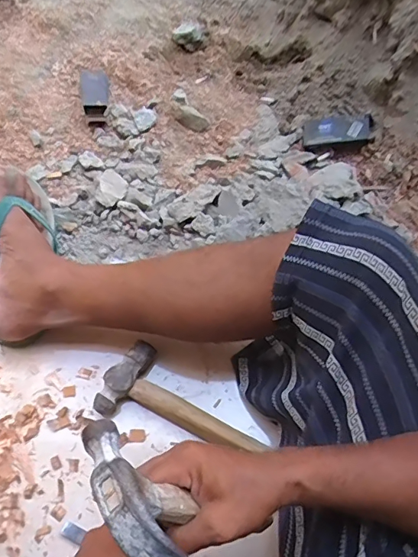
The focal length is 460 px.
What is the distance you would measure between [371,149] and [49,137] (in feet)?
1.819

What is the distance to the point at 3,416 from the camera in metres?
0.602

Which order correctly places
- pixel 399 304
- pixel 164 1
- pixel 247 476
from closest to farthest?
pixel 247 476, pixel 399 304, pixel 164 1

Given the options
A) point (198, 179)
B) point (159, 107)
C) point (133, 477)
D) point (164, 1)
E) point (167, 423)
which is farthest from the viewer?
point (164, 1)

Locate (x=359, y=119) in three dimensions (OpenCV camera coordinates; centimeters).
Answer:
(24.8, -26.0, 78.2)

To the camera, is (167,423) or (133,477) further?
(167,423)

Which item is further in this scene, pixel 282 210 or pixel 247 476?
pixel 282 210

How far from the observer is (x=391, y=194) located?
75.9 cm

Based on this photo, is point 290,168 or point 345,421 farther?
point 290,168

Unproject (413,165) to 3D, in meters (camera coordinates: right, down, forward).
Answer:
(0.324, -0.178, 0.746)

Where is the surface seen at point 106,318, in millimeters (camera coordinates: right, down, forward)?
(-132, 53, 585)

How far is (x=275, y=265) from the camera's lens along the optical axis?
515 millimetres

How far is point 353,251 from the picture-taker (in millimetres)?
470

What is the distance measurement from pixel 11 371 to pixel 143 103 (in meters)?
0.540

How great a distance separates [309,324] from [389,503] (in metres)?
0.192

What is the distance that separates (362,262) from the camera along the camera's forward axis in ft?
1.521

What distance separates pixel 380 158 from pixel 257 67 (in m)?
0.313

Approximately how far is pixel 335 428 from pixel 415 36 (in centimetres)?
60.9

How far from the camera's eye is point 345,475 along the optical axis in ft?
1.206

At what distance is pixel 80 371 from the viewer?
0.630m

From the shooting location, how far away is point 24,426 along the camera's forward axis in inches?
23.38

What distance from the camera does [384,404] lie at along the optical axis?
1.445 ft

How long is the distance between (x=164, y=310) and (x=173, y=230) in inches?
7.34
